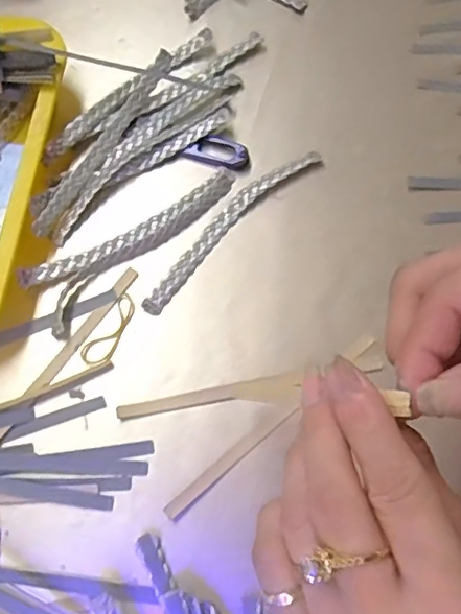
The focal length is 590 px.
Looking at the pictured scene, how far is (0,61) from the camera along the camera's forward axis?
39.9 cm

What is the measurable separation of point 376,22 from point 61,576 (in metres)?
0.467

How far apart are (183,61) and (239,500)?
334mm

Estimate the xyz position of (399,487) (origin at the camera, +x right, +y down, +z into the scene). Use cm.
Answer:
(4.8, 5.2, 17.2)

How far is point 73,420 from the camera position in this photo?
0.377 meters

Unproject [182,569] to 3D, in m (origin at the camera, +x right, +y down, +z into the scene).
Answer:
(-0.029, 0.156, 0.348)

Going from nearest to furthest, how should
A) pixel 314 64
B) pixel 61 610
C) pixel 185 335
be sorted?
pixel 61 610 < pixel 185 335 < pixel 314 64

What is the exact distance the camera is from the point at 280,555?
0.187 metres

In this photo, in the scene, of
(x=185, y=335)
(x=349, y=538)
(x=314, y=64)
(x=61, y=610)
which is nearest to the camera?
(x=349, y=538)

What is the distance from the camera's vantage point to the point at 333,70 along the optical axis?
465 mm

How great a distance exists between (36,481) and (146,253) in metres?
0.169

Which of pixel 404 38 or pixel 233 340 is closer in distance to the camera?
pixel 233 340

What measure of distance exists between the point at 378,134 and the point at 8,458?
350 mm

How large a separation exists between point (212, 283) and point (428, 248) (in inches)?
5.98

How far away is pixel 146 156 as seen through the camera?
43.4 cm

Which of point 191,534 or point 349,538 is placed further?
point 191,534

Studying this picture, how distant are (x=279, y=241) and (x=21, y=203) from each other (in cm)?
17.9

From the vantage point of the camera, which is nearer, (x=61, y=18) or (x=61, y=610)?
(x=61, y=610)

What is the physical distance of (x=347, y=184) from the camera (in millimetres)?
434

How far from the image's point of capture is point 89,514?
361 mm

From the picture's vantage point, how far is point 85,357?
1.272 ft

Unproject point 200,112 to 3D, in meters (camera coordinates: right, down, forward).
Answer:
(-0.023, -0.146, 0.441)

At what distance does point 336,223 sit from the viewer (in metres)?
0.423
